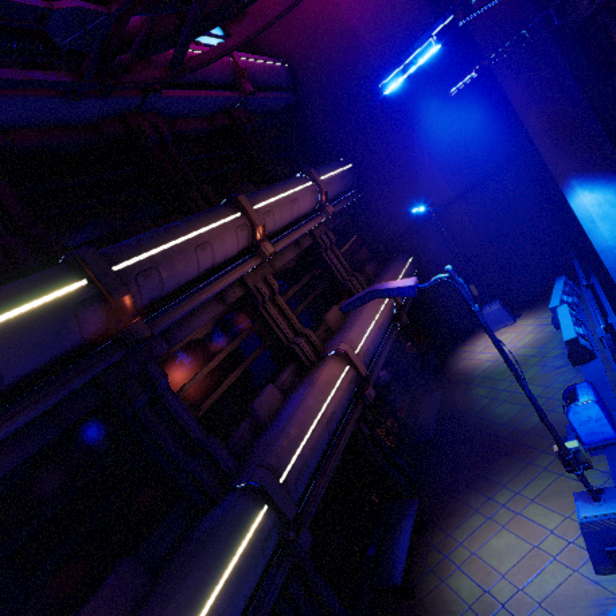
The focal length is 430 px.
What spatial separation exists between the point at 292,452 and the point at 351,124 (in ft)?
48.9

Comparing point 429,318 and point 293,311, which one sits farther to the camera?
point 429,318

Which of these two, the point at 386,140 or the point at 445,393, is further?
the point at 386,140

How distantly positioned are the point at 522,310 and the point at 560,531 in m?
11.8

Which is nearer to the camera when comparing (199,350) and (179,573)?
(179,573)

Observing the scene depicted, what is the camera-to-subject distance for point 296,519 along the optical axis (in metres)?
7.30

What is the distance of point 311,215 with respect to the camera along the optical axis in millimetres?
14871

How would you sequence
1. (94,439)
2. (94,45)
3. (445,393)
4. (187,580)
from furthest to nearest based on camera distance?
(445,393), (94,45), (94,439), (187,580)

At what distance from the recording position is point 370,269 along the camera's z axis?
17918 millimetres

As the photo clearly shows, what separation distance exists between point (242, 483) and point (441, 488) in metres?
6.77

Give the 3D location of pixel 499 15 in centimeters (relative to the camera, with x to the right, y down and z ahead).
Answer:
(546, -837, 1426)

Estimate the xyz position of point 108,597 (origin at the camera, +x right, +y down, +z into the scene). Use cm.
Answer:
(-273, 396, 522)

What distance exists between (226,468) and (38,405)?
11.5 ft

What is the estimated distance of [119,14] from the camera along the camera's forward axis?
7372 millimetres

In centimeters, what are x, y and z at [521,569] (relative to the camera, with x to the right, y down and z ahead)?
(406, 506, 817)

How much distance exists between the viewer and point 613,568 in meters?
7.20

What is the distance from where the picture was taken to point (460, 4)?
5208mm

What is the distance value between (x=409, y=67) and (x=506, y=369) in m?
12.2

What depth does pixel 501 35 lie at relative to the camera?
1441 cm

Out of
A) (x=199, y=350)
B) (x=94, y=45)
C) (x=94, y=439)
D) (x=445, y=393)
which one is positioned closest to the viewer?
(x=94, y=439)

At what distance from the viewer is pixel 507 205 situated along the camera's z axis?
62.2ft

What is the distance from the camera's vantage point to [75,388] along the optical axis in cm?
607

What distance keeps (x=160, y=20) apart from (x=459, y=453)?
42.6ft
